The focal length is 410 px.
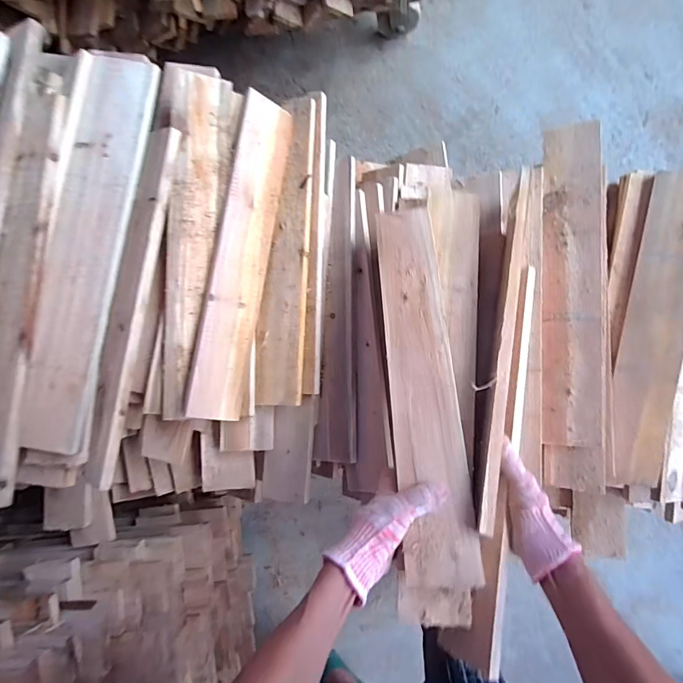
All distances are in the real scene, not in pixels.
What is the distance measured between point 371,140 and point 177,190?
67.9 centimetres

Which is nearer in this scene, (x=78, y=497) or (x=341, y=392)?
(x=341, y=392)

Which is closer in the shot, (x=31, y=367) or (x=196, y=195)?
(x=31, y=367)

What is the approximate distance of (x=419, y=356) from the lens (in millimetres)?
530

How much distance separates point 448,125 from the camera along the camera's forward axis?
1038 millimetres

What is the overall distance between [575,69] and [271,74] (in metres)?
0.797

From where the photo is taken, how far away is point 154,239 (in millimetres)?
549

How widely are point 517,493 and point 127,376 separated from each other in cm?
50.7

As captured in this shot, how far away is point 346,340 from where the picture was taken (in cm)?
65.8

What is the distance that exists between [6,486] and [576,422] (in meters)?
0.730

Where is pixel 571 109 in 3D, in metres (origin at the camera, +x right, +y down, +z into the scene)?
(0.582, -0.588, 1.003)

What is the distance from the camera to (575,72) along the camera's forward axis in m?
1.004

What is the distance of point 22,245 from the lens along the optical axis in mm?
479

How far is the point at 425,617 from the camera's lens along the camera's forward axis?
0.461 metres

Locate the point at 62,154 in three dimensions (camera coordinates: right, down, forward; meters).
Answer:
(-0.341, -0.230, 0.501)

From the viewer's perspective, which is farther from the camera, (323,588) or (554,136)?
(554,136)

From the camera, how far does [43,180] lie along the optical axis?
0.484m

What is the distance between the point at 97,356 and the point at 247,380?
0.201 meters

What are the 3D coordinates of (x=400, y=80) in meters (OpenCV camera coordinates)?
(0.161, -0.702, 1.073)

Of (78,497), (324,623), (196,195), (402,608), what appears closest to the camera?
(324,623)

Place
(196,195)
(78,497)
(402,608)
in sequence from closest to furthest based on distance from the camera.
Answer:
(402,608) < (196,195) < (78,497)

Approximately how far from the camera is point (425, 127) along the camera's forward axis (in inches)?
41.59

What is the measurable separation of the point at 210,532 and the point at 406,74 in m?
1.196
